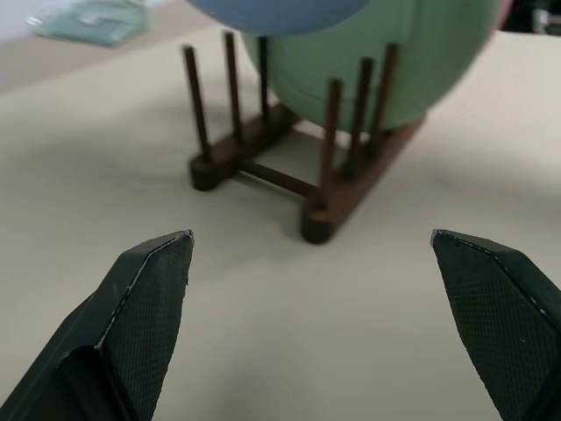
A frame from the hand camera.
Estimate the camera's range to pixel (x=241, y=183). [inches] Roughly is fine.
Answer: approximately 11 in
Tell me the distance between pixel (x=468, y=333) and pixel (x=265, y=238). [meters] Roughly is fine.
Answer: approximately 0.15 m
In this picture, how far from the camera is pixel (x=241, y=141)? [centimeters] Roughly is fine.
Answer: approximately 28 cm
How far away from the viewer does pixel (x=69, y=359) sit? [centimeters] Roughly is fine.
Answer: approximately 5 cm
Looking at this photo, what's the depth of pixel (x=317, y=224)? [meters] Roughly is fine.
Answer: approximately 0.21 m
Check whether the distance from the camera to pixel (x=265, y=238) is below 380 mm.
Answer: yep
